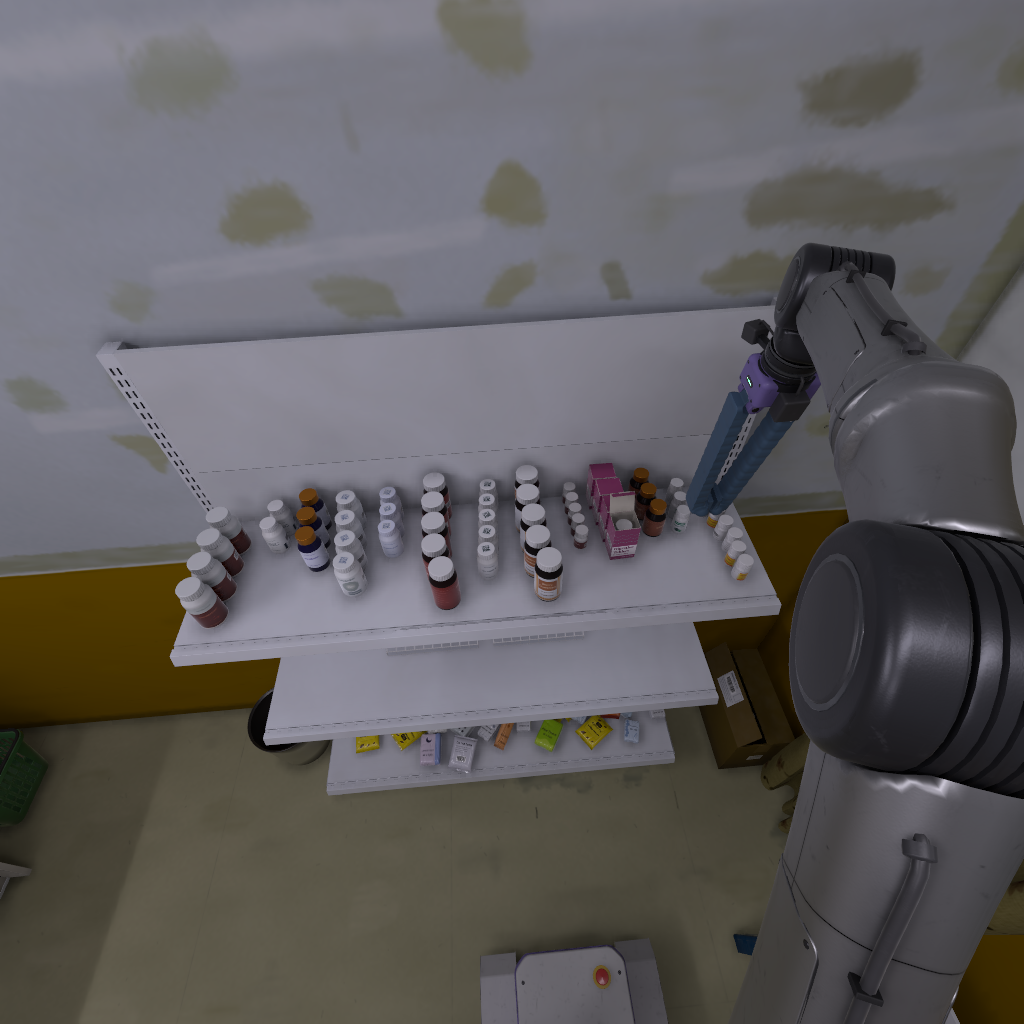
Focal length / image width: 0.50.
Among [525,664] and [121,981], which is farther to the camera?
[121,981]

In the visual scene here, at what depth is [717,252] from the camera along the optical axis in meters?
0.908

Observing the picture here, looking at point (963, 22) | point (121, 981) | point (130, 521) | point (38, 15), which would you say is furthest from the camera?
point (121, 981)

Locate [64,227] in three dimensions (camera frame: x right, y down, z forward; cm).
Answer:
(-67.5, -42.9, 80.0)

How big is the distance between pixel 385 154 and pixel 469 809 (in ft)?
6.336

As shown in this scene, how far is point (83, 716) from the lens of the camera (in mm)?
2083

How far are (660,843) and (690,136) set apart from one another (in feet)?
6.491

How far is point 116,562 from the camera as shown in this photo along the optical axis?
139.7 centimetres

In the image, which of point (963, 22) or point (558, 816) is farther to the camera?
point (558, 816)

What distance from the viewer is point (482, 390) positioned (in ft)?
3.368

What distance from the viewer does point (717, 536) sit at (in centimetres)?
116.3

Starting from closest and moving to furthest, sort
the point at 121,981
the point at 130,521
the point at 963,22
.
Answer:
the point at 963,22 → the point at 130,521 → the point at 121,981

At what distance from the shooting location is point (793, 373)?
2.002ft

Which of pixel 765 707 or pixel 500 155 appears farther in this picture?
pixel 765 707

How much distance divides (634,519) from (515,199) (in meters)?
0.628

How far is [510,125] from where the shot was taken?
0.749m

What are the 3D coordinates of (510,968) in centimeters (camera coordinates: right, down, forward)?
(-0.4, 130.0, 151.1)

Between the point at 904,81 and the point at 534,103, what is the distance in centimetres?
52.4

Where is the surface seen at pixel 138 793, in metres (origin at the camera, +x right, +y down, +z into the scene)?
(-1.373, 1.035, 1.951)

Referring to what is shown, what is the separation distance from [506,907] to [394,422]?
159.3cm

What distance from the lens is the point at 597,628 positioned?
1.062 m

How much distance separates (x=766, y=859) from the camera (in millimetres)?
1763

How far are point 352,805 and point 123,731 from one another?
3.291 ft
